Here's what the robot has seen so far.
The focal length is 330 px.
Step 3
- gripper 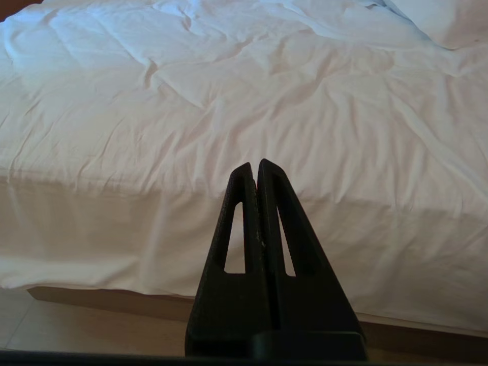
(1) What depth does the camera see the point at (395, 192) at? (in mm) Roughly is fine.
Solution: 416 mm
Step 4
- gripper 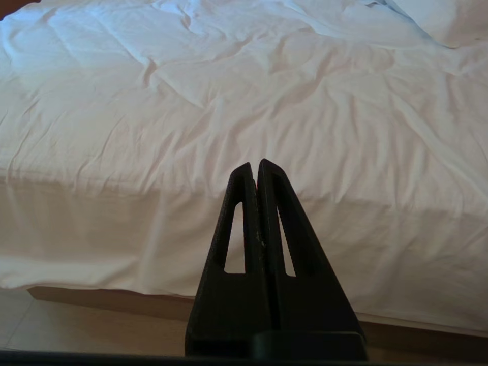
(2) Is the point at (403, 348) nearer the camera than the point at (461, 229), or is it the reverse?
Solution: The point at (461, 229)
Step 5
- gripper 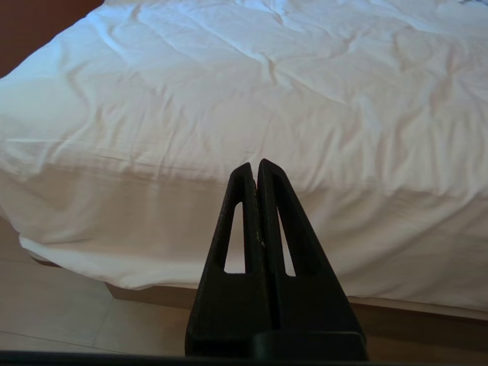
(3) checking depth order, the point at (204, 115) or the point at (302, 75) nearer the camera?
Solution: The point at (204, 115)
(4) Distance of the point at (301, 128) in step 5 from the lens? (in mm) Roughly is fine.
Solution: 474 mm
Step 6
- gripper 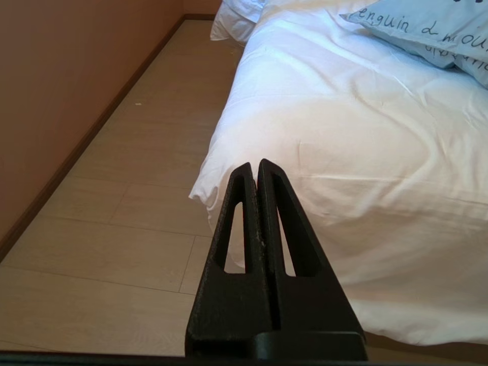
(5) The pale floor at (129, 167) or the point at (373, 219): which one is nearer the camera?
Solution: The point at (373, 219)
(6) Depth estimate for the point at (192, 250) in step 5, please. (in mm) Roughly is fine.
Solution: 555 mm
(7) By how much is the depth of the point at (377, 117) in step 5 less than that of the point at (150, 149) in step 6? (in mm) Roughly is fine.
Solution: 870 mm
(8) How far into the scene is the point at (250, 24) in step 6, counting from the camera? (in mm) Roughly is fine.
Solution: 1239 mm
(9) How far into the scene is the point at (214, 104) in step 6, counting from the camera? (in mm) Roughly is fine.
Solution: 1600 mm
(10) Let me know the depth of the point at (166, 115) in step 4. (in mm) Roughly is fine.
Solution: 495 mm
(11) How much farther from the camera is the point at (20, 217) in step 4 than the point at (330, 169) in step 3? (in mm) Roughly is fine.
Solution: 86 mm
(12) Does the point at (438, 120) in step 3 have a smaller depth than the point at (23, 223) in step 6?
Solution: Yes
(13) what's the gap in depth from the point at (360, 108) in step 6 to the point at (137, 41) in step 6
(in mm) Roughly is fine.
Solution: 1280 mm
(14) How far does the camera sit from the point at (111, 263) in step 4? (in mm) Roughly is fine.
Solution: 544 mm
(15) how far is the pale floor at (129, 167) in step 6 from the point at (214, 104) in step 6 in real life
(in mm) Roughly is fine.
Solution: 545 mm
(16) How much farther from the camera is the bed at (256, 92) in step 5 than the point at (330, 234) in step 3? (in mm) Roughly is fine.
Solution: 102 mm
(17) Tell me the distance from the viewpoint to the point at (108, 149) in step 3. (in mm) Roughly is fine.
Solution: 457 mm
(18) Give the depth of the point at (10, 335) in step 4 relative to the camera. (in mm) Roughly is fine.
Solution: 807 mm
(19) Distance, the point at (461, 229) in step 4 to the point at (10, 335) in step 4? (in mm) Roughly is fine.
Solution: 1005 mm
